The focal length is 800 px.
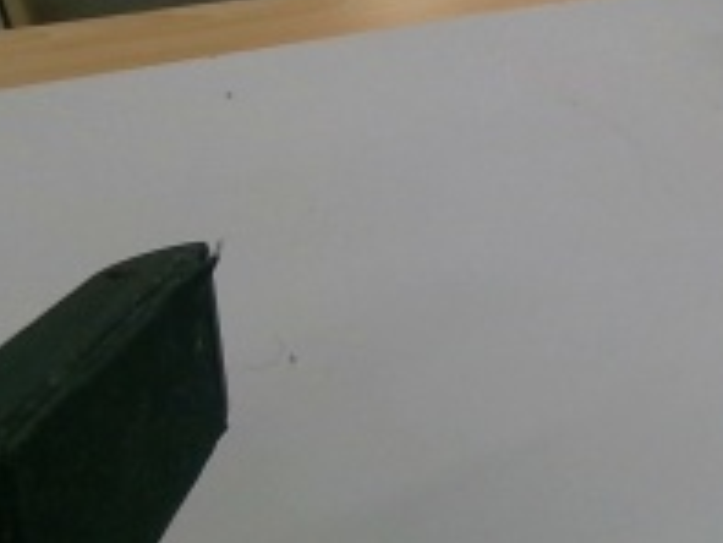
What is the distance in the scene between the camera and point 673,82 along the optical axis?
0.385 metres

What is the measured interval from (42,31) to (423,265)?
0.914 feet

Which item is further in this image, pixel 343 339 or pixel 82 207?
pixel 82 207

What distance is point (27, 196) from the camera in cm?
32.6

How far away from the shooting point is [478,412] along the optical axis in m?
0.248

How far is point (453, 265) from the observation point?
0.294m

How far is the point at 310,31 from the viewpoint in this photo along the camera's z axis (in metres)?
0.454

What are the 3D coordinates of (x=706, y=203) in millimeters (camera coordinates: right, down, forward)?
(145, -28, 316)

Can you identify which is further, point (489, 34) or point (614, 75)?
point (489, 34)

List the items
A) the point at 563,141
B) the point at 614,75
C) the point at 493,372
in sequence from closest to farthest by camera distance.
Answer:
the point at 493,372
the point at 563,141
the point at 614,75

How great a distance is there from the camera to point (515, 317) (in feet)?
0.904

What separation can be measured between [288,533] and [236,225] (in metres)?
0.129

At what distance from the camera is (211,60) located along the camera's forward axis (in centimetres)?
39.6

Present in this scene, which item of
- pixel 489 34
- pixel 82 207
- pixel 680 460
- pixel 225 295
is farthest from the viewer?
pixel 489 34

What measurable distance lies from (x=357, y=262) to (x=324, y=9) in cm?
23.4

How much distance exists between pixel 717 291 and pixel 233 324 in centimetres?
17.4

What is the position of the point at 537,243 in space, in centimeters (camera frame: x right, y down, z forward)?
(6.9, -1.1, 30.1)

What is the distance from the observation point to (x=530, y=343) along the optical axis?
0.267 m

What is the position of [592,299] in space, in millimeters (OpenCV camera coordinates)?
(84, 10, 280)

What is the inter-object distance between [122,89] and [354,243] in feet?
0.481

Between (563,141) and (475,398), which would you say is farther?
(563,141)

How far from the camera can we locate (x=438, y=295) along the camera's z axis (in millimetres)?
284

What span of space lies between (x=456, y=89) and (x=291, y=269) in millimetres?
140
